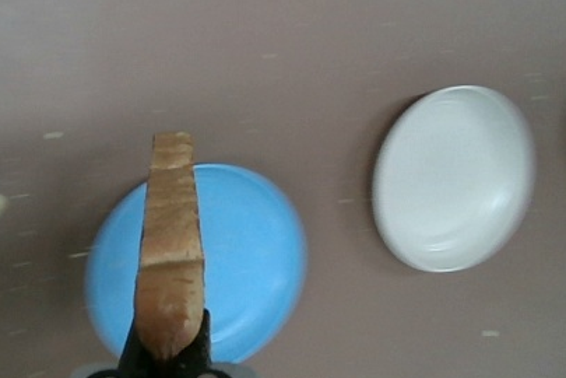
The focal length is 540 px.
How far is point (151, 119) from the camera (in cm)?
47.8
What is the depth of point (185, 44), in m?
0.48
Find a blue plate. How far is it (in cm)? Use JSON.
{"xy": [256, 262], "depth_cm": 52.2}
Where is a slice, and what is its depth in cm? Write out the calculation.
Position in the image: (171, 255)
Opposite edges: (141, 244), (201, 248)
Size in pixels = sqrt((201 - 141)^2 + (248 - 244)^2) = 60 px
Actual size: about 1.7 cm
Depth = focal length * actual size / size in pixels = 540 * 1.7 / 60 = 15.3 cm
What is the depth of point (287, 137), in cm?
52.2
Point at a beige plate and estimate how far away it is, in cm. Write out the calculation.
Position in the image: (450, 178)
Opposite edges: (453, 87), (453, 270)
Size in pixels = 270 - 87 = 183 px
Actual size: about 19.8 cm
Depth = focal length * actual size / size in pixels = 540 * 19.8 / 183 = 58.4 cm
